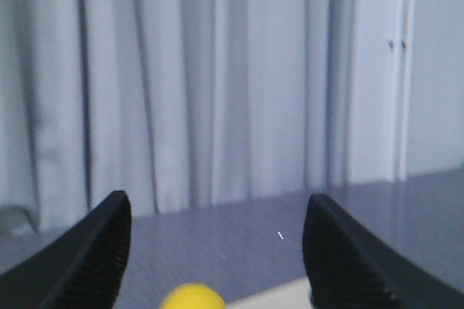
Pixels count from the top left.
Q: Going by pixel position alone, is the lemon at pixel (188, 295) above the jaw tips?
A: no
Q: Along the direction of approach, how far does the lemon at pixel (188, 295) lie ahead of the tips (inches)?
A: 6.0 in
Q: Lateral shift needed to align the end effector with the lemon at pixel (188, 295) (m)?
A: left 0.025 m
